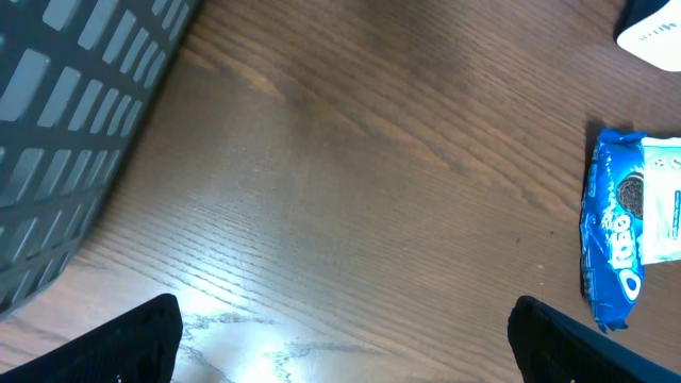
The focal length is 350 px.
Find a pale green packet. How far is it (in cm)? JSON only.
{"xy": [661, 244], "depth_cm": 34.4}
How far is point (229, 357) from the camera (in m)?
0.294
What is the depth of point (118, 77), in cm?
20.1
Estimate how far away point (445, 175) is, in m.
0.323
